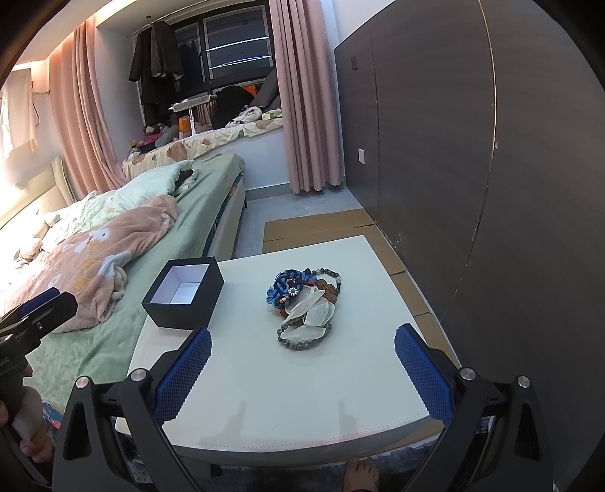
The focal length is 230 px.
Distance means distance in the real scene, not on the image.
**Question:** Compute the norm of the vector from pixel (111, 187) to pixel (212, 394). Tell me briefly.
**Answer:** roughly 225.8 centimeters

**Question:** Could you estimate how far pixel (224, 292) is from the camera? Answer in a sentence.
**Answer:** I'd estimate 40.0 centimeters.

**Question:** How far from the camera would you say pixel (422, 232) is? Tell me briefly.
**Answer:** Maybe 84.0 centimeters.

